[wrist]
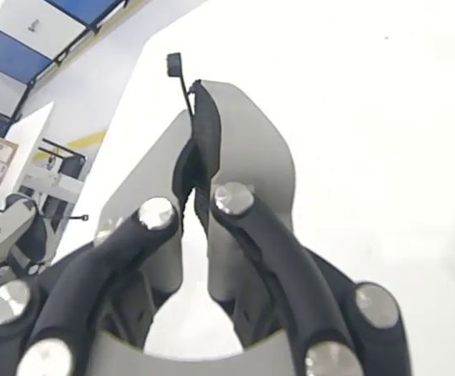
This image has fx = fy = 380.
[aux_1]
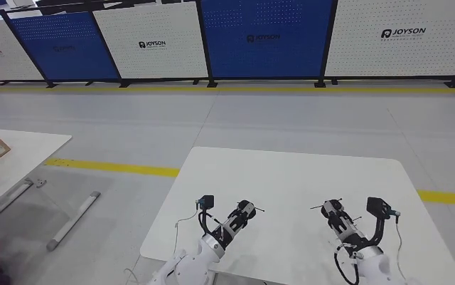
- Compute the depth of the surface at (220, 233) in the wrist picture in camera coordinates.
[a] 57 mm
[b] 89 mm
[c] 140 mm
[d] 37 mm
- [b]
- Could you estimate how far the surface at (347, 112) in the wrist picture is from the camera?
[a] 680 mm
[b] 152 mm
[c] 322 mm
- [c]
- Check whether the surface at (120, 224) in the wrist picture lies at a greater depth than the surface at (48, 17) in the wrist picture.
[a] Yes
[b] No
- [b]
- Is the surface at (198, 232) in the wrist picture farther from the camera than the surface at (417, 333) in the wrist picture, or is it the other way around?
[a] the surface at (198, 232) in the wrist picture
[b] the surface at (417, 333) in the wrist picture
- [a]
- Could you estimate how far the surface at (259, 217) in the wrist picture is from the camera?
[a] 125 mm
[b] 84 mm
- [b]
